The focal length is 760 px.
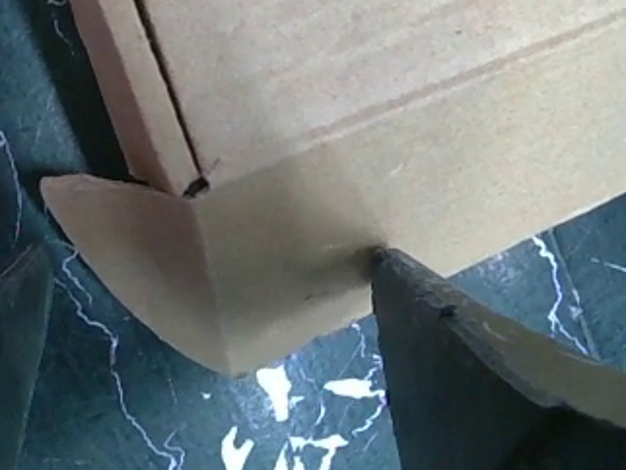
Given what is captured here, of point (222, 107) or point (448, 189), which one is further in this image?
point (448, 189)

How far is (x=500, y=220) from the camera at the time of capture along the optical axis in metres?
0.16

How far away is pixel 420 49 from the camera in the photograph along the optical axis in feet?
0.43

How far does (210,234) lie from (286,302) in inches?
1.01

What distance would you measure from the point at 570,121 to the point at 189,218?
0.08 m

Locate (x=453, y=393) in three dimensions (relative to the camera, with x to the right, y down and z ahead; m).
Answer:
(0.017, 0.020, 0.100)

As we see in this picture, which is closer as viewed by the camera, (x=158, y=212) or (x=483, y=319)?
(x=483, y=319)

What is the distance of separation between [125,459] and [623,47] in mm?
138

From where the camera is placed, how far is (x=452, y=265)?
16.1cm

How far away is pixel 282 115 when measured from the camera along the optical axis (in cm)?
12.5

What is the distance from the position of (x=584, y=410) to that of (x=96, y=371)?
12.2 centimetres

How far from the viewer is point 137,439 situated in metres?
0.18

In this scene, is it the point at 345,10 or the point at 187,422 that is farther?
the point at 187,422

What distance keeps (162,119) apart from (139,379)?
0.258ft

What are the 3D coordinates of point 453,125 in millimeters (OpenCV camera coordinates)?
(25, -20, 140)

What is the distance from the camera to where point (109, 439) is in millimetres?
175

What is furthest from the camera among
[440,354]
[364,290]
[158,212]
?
[364,290]

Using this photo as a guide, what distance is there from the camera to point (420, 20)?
0.13 m

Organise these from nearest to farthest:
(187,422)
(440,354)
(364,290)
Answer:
1. (440,354)
2. (364,290)
3. (187,422)

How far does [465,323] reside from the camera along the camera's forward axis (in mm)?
105

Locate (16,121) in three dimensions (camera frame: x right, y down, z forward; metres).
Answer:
(-0.064, -0.024, 0.156)

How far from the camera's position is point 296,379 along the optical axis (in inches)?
7.51
